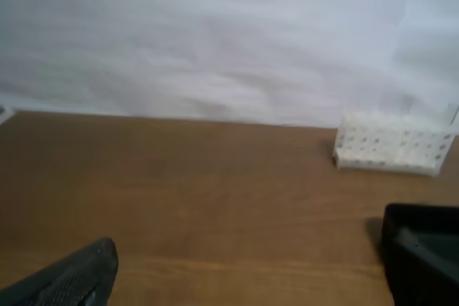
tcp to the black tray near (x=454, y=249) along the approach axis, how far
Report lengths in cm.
Looks like 18.2 cm.
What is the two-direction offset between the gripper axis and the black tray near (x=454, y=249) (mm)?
Move the gripper 245 mm right and 178 mm down.
